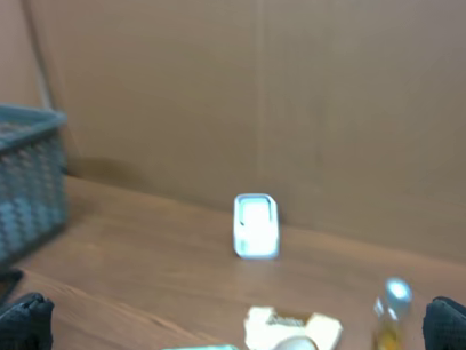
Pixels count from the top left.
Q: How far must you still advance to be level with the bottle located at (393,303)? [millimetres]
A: 299 millimetres more.
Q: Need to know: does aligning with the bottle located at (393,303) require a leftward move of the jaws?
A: no
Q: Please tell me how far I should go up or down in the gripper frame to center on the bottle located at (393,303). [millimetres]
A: Move the gripper 277 millimetres down.
